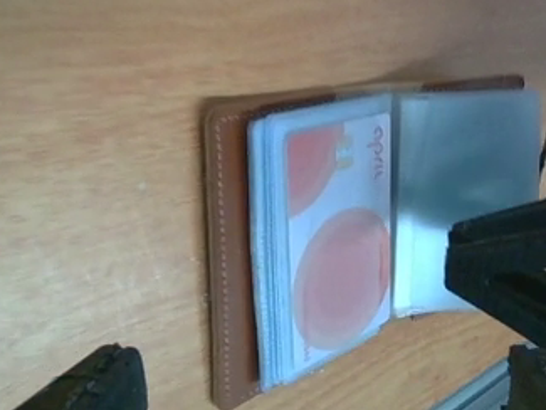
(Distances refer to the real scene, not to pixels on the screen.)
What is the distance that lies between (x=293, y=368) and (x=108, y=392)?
0.508 ft

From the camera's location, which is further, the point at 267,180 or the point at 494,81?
the point at 494,81

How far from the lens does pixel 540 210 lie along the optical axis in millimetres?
226

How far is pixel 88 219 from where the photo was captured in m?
0.18

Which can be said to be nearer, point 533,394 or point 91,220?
point 533,394

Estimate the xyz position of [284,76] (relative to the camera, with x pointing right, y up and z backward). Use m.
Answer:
(0.004, 0.043, -0.219)

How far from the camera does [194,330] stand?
0.715 ft

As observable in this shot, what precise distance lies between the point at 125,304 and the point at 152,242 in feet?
0.06

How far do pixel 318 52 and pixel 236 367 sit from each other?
4.36 inches

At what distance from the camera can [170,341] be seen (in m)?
0.21

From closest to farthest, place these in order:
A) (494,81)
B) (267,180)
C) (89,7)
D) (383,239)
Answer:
(89,7) → (267,180) → (383,239) → (494,81)

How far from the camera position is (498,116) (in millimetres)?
272

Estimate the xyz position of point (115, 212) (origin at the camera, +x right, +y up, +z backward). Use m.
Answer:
(-0.044, -0.002, -0.189)

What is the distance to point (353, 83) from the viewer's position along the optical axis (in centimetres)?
24.2

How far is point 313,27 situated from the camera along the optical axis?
0.22 m

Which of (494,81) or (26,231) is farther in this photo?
(494,81)

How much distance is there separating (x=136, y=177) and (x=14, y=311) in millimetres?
47

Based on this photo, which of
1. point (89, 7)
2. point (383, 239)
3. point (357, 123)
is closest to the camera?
point (89, 7)

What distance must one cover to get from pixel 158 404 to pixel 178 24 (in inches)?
4.64

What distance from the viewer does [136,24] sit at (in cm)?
18.0

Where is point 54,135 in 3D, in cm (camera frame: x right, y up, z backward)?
(-5.6, 1.8, -17.3)

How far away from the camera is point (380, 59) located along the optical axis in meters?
0.25

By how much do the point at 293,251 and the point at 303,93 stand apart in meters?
0.05
